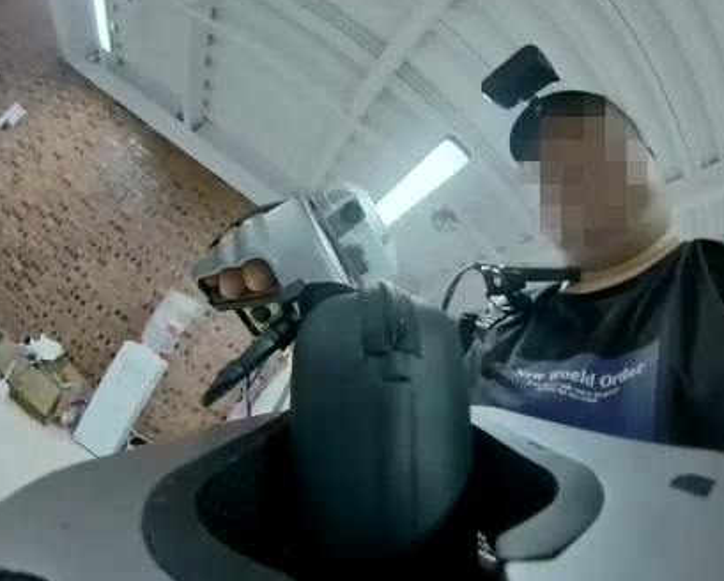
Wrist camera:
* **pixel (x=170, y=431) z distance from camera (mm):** 1731
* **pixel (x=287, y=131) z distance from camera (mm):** 2153
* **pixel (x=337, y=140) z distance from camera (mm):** 1853
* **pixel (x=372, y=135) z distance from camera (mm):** 1840
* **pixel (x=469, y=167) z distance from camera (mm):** 1771
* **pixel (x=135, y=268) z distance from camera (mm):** 1883
